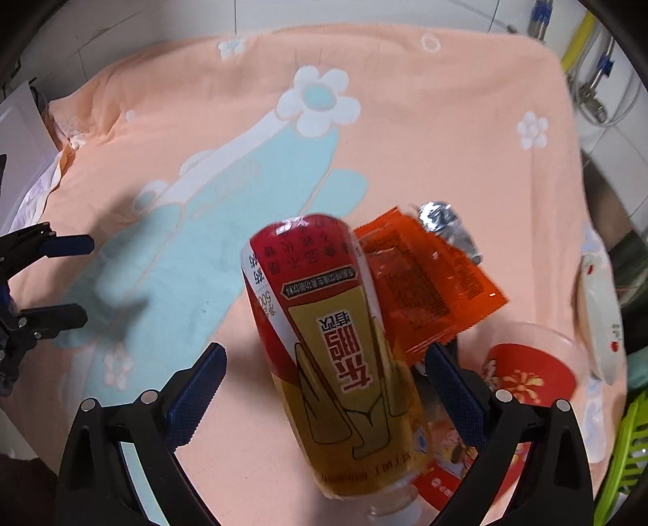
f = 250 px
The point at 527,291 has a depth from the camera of 18.1 cm.
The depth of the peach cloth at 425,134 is 22.4 cm.
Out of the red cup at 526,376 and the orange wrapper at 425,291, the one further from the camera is the orange wrapper.
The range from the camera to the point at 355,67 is 21.0 cm.
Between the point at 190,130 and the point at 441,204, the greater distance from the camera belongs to the point at 190,130.
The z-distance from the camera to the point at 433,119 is 21.5 cm.
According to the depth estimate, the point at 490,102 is 17.5 cm from the camera.
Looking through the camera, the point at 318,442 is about 8.6 cm away.
